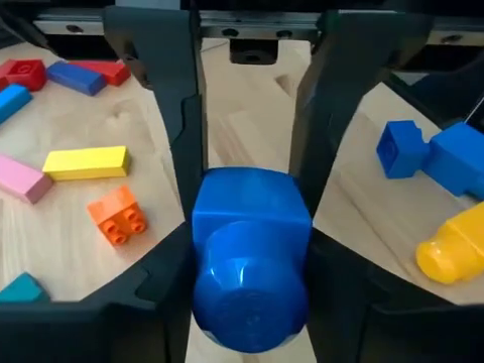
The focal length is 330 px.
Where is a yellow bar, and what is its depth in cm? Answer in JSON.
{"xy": [87, 160], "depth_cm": 28.1}
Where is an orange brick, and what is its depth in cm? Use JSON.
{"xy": [117, 216], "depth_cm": 22.7}
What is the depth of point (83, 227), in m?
0.256
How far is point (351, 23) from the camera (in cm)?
9.2
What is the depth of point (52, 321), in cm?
3.5
